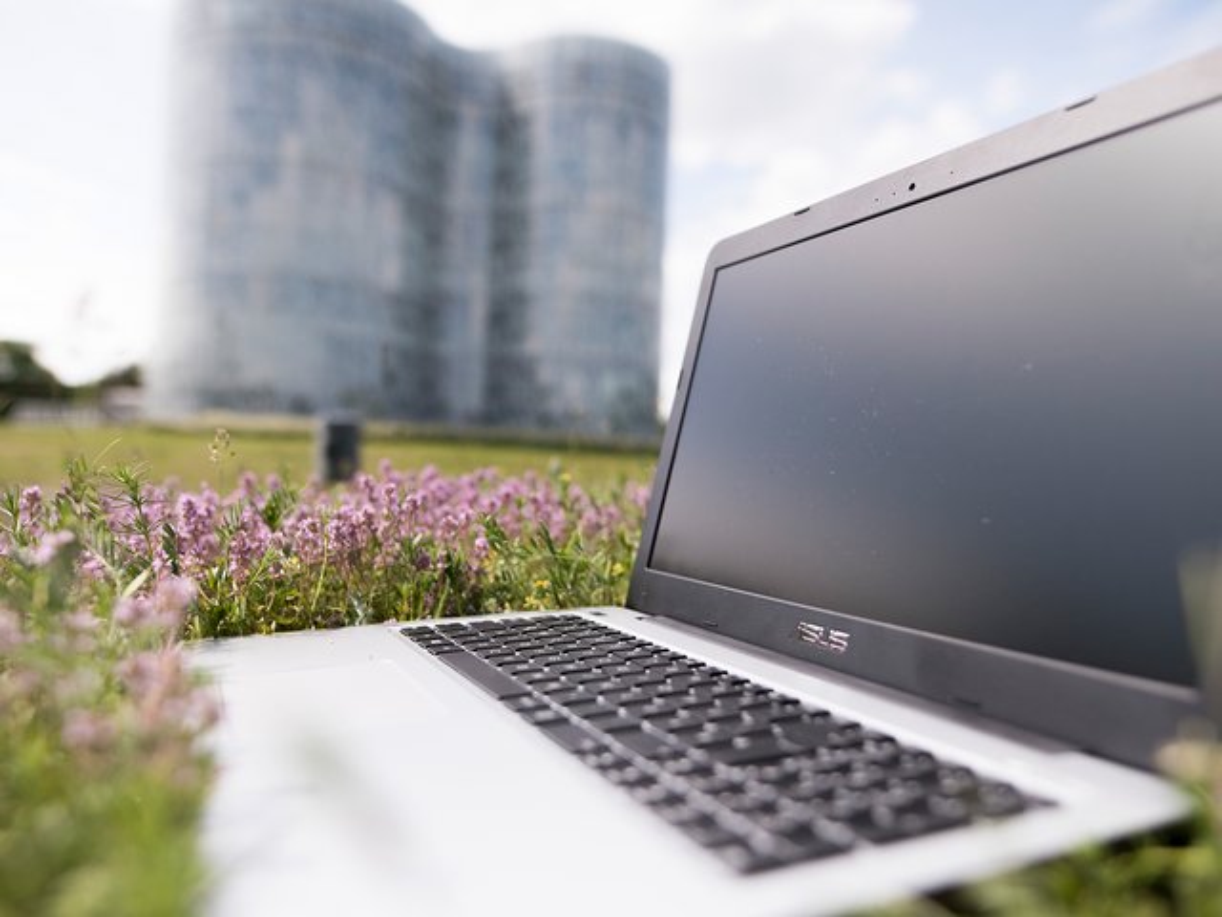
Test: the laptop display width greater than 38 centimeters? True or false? False
